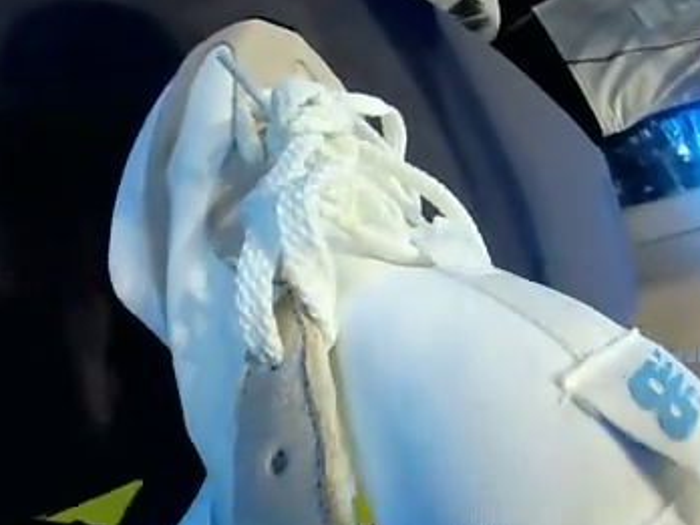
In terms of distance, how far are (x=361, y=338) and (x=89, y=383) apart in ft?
0.357

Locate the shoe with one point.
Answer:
(479, 433)

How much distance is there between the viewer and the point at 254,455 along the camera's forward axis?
67mm

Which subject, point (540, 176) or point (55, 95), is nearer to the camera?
point (55, 95)

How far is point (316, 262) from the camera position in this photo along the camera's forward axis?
0.252 feet

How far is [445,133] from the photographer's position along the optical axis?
31.7cm

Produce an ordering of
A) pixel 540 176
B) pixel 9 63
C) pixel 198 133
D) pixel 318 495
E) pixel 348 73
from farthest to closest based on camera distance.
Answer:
pixel 540 176 → pixel 348 73 → pixel 9 63 → pixel 198 133 → pixel 318 495

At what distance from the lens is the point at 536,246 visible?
1.216 feet

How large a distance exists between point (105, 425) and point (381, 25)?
0.342m

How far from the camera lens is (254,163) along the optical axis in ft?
0.326

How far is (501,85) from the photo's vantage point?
0.444 m

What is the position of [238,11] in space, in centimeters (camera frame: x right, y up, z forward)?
(-5.6, 15.7, 22.4)

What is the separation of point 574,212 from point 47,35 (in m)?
0.541

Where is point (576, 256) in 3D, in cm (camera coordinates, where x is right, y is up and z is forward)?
(26.6, 1.6, 44.6)

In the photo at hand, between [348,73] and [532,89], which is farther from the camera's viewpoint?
[532,89]

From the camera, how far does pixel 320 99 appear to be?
4.16 inches

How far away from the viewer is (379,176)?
10.3 cm

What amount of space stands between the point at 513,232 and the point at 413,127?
12.6 cm
